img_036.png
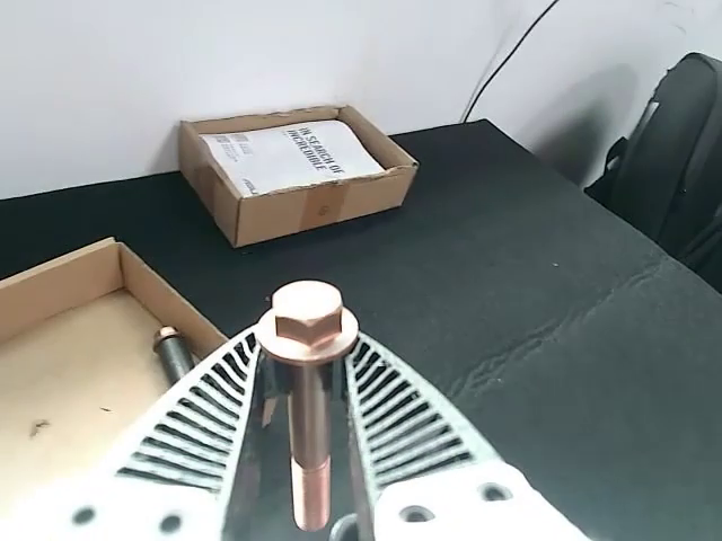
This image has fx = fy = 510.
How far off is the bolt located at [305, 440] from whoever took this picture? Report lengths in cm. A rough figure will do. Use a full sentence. The camera sees the bolt located at [305, 440] at a depth of 13 cm.
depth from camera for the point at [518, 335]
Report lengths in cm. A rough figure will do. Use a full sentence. The point at [518, 335] appears at a camera distance of 44 cm.
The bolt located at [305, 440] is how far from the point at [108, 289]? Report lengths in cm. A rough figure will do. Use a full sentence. The Euclidean distance from the point at [108, 289] to the bolt located at [305, 440] measures 25 cm.
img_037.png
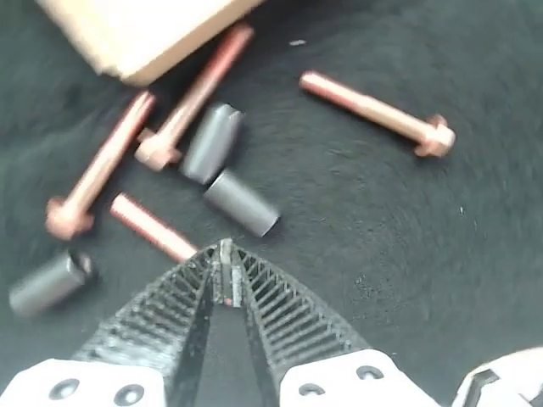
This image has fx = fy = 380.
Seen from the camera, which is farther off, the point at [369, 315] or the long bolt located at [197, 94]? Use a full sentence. When the point at [369, 315] and the long bolt located at [197, 94] are compared by camera distance, the farther is the point at [369, 315].
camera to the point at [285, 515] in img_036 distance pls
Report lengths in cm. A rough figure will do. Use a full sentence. The point at [285, 515] in img_036 sits 27 cm from the camera.
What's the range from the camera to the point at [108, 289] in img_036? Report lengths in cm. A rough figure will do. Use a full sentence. From where the picture was taken, the point at [108, 289] in img_036 is about 33 cm away.
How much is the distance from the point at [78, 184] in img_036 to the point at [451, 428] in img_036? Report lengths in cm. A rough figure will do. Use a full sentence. The real-world distance between the point at [78, 184] in img_036 and the point at [451, 428] in img_036 is approximately 41 cm.
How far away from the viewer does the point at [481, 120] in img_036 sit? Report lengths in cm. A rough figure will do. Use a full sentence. The estimated depth of the point at [481, 120] in img_036 from the camera is 72 cm.
